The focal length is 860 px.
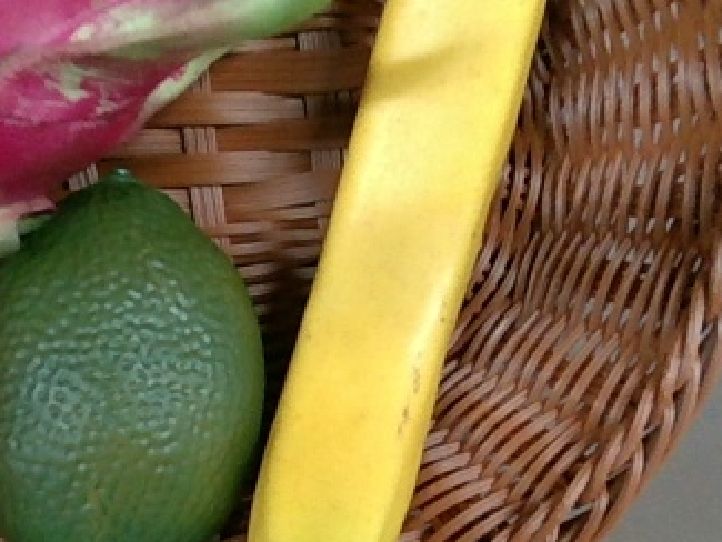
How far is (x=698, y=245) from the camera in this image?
0.631 ft

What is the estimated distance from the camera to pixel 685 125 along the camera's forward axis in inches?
7.72

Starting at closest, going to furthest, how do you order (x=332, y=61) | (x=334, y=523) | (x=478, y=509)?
(x=334, y=523) < (x=478, y=509) < (x=332, y=61)

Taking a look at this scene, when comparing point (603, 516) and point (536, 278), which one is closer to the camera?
point (603, 516)

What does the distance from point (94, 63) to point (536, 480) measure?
132 millimetres

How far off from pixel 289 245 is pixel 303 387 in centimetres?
4.8

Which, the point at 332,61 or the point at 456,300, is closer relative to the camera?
the point at 456,300

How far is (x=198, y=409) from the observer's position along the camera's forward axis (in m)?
0.170

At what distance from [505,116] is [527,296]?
0.184 ft

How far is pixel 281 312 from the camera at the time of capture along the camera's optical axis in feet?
0.728

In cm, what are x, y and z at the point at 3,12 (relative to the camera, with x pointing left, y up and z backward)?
(5.0, 3.6, -12.4)

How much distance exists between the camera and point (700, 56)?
19.1cm

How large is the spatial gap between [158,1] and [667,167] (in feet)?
0.405

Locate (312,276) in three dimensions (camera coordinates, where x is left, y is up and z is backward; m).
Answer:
(0.013, -0.002, -0.223)

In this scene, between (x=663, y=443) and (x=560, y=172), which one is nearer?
(x=663, y=443)

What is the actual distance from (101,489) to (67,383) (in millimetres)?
22

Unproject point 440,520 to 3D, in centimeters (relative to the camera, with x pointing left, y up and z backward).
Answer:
(-1.9, -6.0, -20.1)

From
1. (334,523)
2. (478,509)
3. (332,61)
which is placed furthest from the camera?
(332,61)

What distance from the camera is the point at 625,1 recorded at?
20.5 centimetres

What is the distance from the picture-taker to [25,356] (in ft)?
0.533

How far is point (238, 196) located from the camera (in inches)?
8.66

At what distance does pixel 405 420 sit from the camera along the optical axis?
18.5cm

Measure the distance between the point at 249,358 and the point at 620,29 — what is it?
0.118 m
